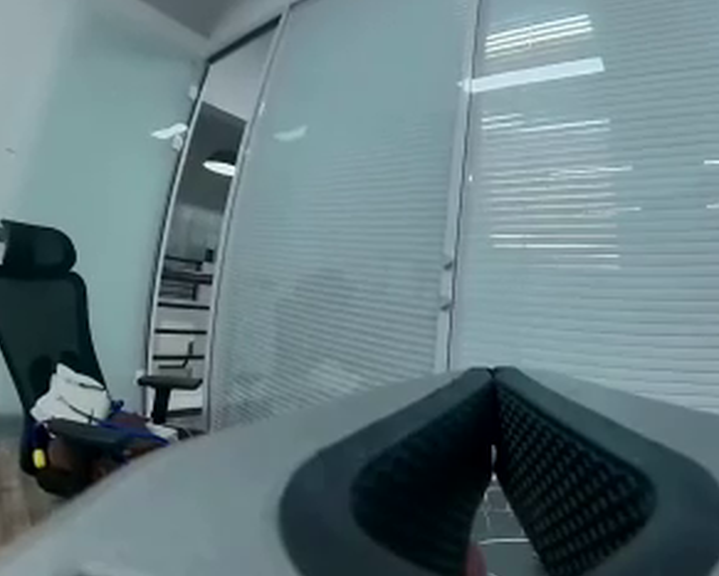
nearer of the spot at pixel (327, 164) and the spot at pixel (438, 105): The spot at pixel (438, 105)
sensor-to-spot at pixel (599, 334) distance: 25 in
the spot at pixel (601, 72) distance from the spot at pixel (599, 334): 23 in
the spot at pixel (438, 105) to the spot at pixel (527, 401) straight line: 38 in
